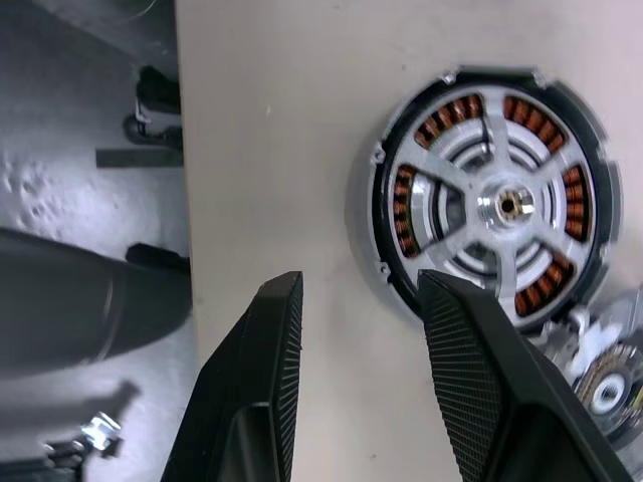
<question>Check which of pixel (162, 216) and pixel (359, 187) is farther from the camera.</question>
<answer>Pixel (162, 216)</answer>
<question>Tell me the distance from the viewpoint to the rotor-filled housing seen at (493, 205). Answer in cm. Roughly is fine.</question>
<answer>Approximately 13cm</answer>
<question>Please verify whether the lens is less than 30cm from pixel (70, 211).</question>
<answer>No</answer>
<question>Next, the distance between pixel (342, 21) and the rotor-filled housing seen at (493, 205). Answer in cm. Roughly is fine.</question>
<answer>Approximately 9cm</answer>
